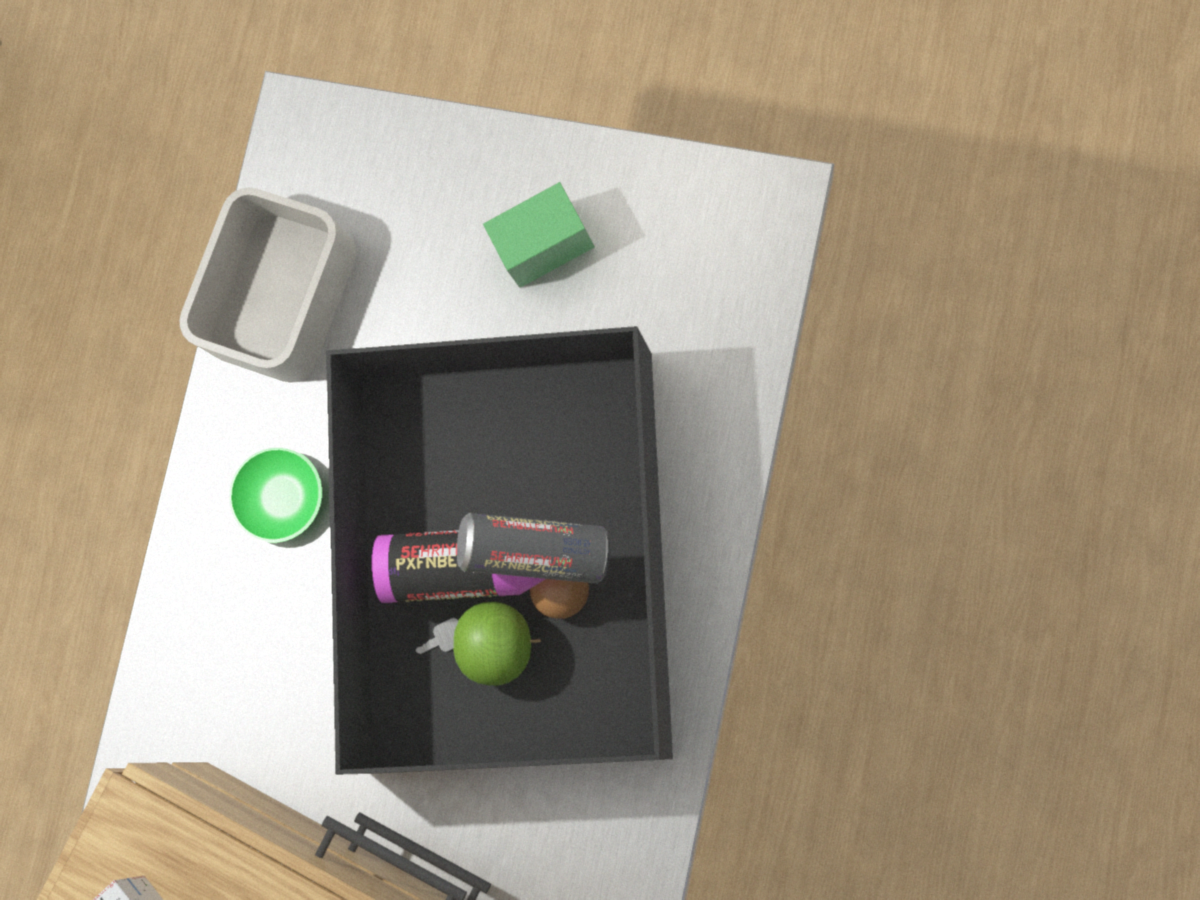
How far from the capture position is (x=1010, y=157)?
8.967 ft

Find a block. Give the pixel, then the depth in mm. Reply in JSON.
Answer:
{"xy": [538, 235], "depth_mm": 1822}

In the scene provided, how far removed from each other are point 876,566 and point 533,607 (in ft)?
3.125

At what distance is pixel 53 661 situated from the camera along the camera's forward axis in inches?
110.78

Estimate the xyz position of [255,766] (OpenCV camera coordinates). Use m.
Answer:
(-0.341, 0.314, 1.847)

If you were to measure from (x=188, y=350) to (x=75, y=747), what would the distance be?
2.039 ft

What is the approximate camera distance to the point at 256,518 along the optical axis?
1881mm

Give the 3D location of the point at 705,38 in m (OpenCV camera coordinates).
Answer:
(0.160, -0.624, 2.829)

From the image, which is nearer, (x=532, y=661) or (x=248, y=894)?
(x=248, y=894)

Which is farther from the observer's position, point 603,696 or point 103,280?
point 103,280

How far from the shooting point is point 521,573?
1.695 metres

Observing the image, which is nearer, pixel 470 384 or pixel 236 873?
pixel 236 873

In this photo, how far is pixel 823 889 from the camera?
8.539ft

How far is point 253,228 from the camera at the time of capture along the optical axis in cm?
193.6

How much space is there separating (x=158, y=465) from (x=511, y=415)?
1.139 metres

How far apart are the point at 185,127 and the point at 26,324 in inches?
15.56

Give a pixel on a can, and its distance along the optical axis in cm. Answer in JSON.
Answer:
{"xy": [533, 548], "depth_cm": 168.4}

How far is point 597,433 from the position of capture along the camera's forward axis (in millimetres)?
1850

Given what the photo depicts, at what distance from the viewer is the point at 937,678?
262.7 centimetres
